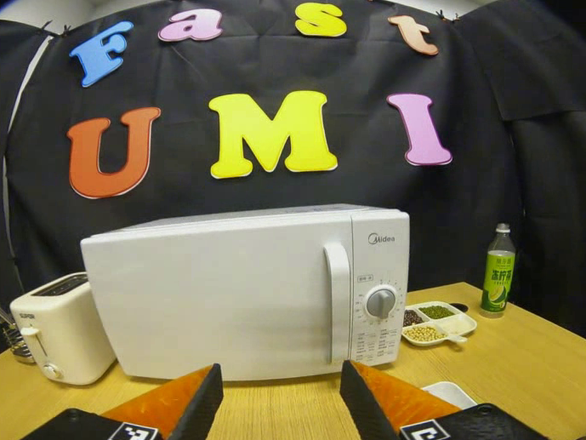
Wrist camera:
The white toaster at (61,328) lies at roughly 24.5 centimeters from the camera.
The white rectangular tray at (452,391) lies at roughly 22.7 centimeters from the camera.
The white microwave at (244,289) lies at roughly 30.0 centimeters from the camera.
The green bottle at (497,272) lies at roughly 42.4 centimeters from the camera.
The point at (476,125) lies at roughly 79.6 centimeters from the camera.
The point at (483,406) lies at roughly 5.7 centimeters from the camera.
